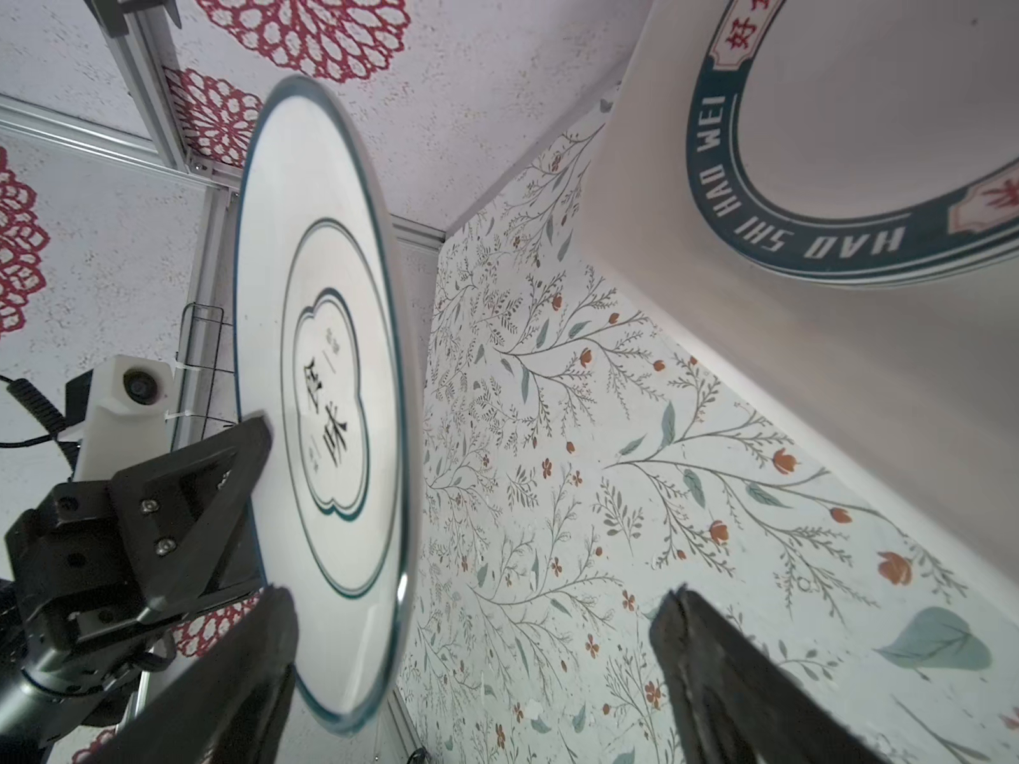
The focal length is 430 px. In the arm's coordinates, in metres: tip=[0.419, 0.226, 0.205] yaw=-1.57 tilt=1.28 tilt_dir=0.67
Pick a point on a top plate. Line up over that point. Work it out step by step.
Top plate: pixel (325, 367)
Where the gripper would land: (907, 598)
Gap right in the image ≈ -0.057 m
Gap up in the image ≈ 0.071 m
Image right, in the arm's axes = (cos(yaw), sin(yaw)) = (cos(-1.57), sin(-1.57)) = (0.001, -1.000)
Image up, in the arm's axes = (-sin(yaw), cos(yaw)) = (1.000, 0.001)
Move = gap right × image right + gap up × image up = -0.057 × (0.001, -1.000) + 0.071 × (1.000, 0.001) = (0.071, 0.057) m
New position = tip + move = (0.419, 0.226) + (0.071, 0.057) = (0.490, 0.283) m
Length of the move = √(0.071² + 0.057²) = 0.091 m
Lined up to begin with (within 0.02 m)? 0.091 ≥ 0.02, so no
